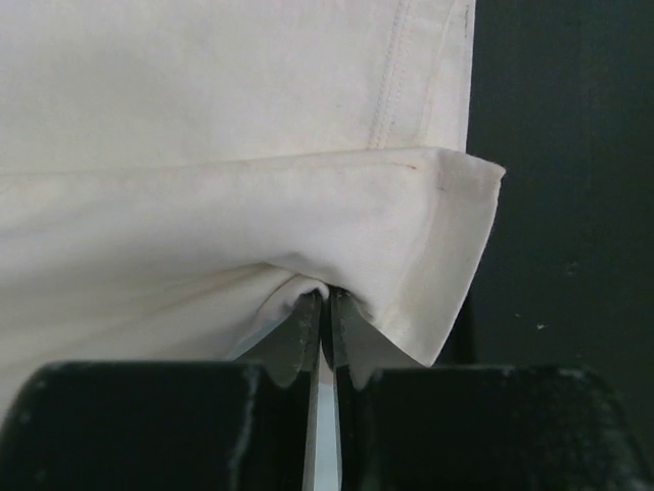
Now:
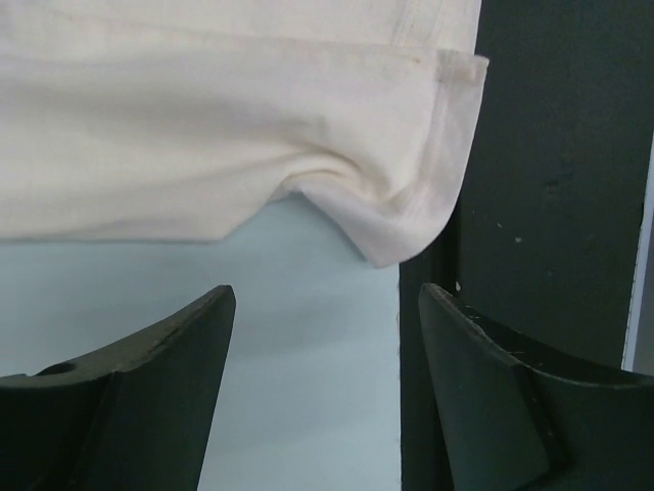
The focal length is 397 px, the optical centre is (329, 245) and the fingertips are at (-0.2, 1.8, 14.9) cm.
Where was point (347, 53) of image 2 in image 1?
[320, 169]
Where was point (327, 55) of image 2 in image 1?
[294, 176]
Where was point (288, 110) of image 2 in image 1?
[249, 251]
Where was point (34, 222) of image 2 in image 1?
out of view
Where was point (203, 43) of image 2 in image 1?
[121, 186]
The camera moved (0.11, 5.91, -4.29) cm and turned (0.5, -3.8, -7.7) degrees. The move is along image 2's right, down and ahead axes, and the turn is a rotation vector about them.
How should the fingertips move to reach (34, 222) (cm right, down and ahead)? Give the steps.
Same point in image 1: out of view, so can't triangulate
Depth by eye ~ 17.7 cm
Right of the camera = (x - centre x) * depth / focal length = (34 - 329) * 17.7 / 397 = -13.2 cm
Down from the camera = (y - centre y) * depth / focal length = (222 - 245) * 17.7 / 397 = -1.0 cm
From the fingertips = (right, down, depth) - fingertips = (-13.2, -1.0, 17.7) - (-0.2, 1.8, 14.9) = (-13.0, -2.8, 2.8) cm
Between the fingers? no
